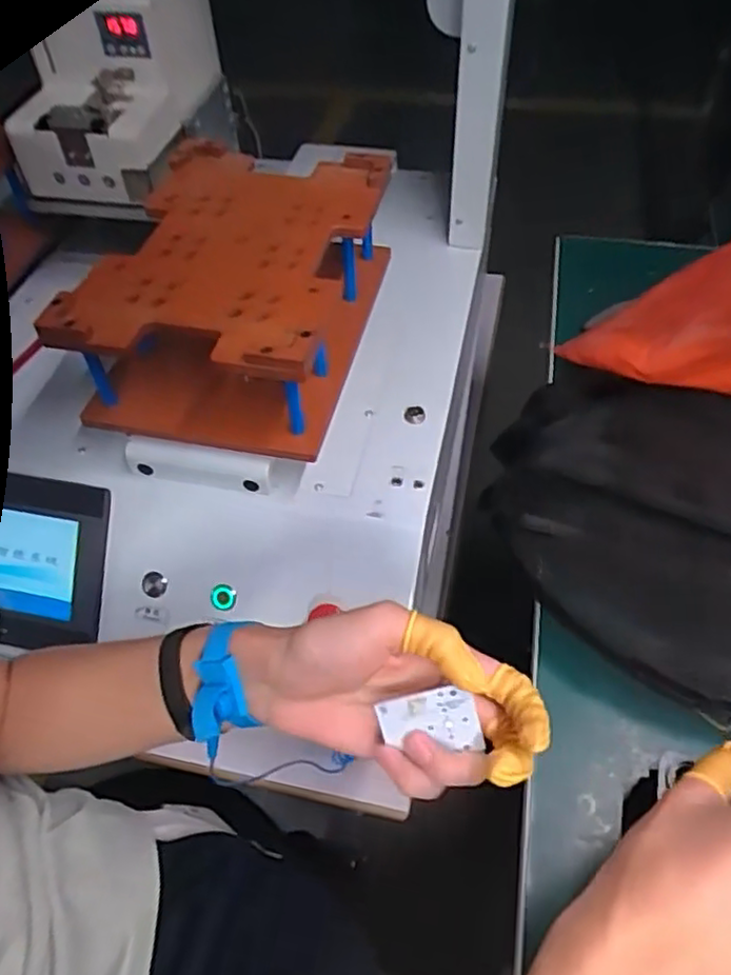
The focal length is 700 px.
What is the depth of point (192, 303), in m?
0.518
